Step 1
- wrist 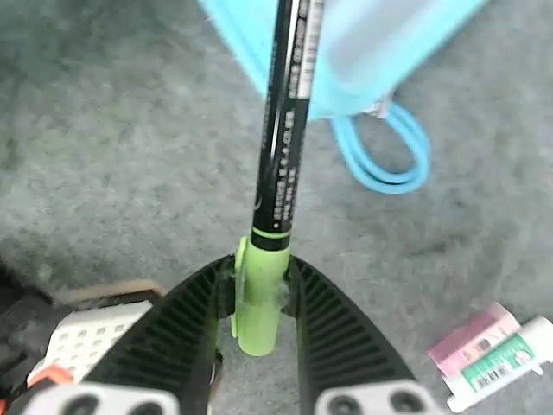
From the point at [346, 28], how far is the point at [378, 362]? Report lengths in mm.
176 millimetres
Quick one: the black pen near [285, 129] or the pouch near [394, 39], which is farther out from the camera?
The pouch
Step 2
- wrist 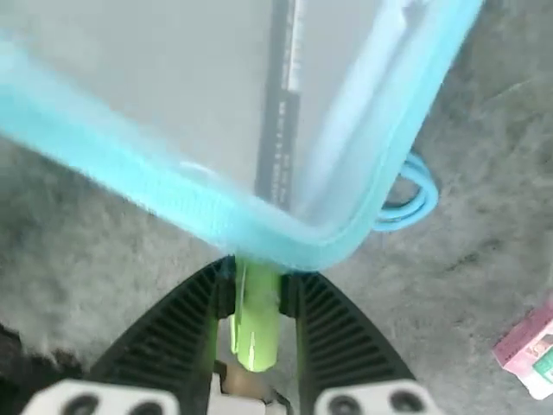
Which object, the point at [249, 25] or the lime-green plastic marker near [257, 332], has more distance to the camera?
The point at [249, 25]
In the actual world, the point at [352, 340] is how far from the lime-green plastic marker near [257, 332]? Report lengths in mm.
49 millimetres
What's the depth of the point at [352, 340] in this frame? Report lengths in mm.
94 millimetres
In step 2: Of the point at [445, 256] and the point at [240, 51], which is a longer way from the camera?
The point at [445, 256]
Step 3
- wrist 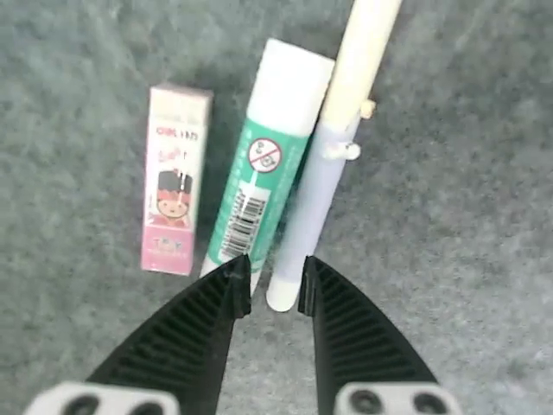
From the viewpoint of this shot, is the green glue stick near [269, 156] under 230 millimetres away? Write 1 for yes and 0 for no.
1
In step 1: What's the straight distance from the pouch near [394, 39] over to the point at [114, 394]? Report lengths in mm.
206 millimetres
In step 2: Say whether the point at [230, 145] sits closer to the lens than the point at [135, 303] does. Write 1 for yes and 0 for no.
1
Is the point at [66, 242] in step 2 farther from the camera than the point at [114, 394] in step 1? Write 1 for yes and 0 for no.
1
